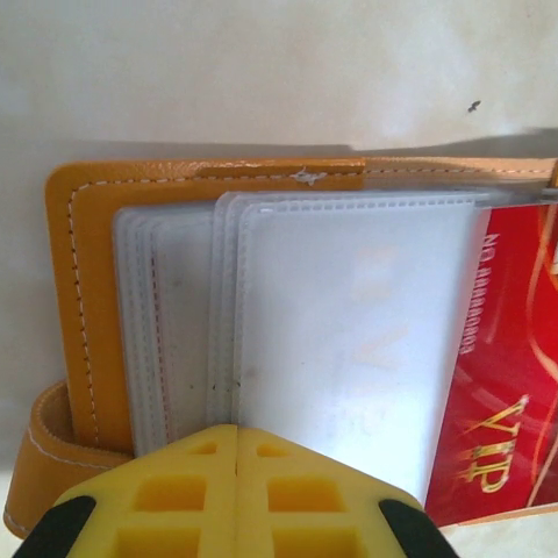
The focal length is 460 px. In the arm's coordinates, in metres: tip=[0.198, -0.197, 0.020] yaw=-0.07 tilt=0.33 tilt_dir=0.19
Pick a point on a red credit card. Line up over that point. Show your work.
Red credit card: at (528, 413)
Spot straight below the gripper: (221, 417)
Offset right in the image ≈ 0.071 m
Offset up in the image ≈ -0.002 m
Image right, in the arm's axes = (cos(yaw), sin(yaw)) = (cos(-0.07), sin(-0.07)) = (0.998, -0.070)
Image up, in the arm's axes = (-sin(yaw), cos(yaw)) = (0.070, 0.998)
Move = offset right × image right + offset up × image up = 0.071 × (0.998, -0.070) + (-0.002) × (0.070, 0.998) = (0.071, -0.007) m
New position = tip + move = (0.198, -0.197) + (0.071, -0.007) = (0.269, -0.204) m
Length of the move = √(0.071² + (-0.007)²) = 0.071 m
Lined up before moving (within 0.02 m)? 0.071 ≥ 0.02, so no
